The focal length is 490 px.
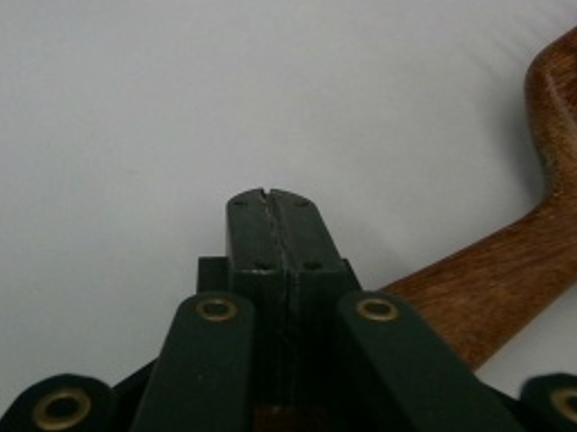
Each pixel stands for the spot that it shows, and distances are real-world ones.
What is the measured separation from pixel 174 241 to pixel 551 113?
0.327 feet

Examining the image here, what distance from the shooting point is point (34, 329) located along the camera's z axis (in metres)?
0.11

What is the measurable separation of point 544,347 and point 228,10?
13.0 centimetres

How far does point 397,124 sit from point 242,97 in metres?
0.04

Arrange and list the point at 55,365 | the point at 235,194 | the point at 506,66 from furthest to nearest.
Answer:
the point at 506,66 → the point at 235,194 → the point at 55,365

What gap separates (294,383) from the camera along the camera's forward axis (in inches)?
3.21

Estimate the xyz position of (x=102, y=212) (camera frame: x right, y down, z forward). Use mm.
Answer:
(-50, -1, 126)

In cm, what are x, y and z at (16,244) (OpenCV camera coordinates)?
(-7.1, 0.8, 12.0)

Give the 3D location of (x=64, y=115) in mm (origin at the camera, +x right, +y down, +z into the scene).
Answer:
(-66, -30, 137)

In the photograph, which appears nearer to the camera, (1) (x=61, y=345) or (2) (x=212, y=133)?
(1) (x=61, y=345)

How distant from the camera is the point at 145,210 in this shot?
0.13 meters

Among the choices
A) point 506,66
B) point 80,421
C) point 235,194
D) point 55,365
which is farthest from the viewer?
point 506,66

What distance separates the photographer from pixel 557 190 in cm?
12.4

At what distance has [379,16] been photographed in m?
0.16

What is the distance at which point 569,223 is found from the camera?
0.12 meters

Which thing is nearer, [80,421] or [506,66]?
[80,421]

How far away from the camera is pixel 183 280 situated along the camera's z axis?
0.12 metres

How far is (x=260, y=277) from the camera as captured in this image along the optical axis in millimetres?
79

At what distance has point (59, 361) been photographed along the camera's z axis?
0.11 meters

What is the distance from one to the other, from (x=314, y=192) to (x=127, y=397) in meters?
0.08

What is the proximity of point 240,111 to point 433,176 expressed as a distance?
57 millimetres

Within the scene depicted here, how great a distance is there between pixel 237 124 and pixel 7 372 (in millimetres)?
87
